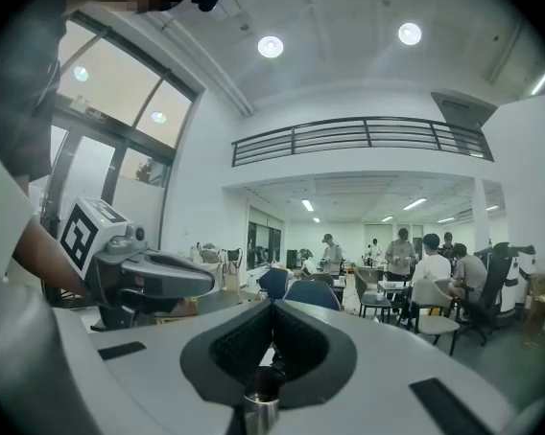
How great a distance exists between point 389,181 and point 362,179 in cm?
73.0

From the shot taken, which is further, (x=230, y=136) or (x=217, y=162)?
(x=230, y=136)

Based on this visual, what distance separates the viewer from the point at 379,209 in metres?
5.02

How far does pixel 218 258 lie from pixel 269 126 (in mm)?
3630

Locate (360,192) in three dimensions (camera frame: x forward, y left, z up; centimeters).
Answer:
(387.9, -257.2, 77.6)

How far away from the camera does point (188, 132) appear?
108.18 inches

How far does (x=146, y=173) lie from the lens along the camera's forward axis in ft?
7.87

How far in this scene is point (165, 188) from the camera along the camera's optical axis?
105.54 inches

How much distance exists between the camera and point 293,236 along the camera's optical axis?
24.167ft

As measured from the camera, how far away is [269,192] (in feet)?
15.38

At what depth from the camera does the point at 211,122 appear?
329.0 centimetres

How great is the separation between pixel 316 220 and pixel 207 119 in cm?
590.9

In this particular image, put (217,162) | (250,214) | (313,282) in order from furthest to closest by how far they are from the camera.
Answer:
(250,214)
(217,162)
(313,282)

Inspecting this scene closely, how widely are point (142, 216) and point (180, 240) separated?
927mm

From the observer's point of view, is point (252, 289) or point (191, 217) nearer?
point (191, 217)

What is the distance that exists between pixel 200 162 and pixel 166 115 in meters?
1.49

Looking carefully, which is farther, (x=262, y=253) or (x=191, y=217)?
(x=262, y=253)

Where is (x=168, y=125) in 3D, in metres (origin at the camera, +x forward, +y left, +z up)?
(2.688, 2.425, 2.218)

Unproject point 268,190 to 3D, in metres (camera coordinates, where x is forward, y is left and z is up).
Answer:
(4.537, 0.135, 0.864)

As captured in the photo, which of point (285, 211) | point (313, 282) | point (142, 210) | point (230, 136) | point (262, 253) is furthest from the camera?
point (285, 211)

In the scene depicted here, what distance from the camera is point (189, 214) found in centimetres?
282.7

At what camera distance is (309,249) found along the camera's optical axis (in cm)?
694.9

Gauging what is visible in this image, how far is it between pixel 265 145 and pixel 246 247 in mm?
3107
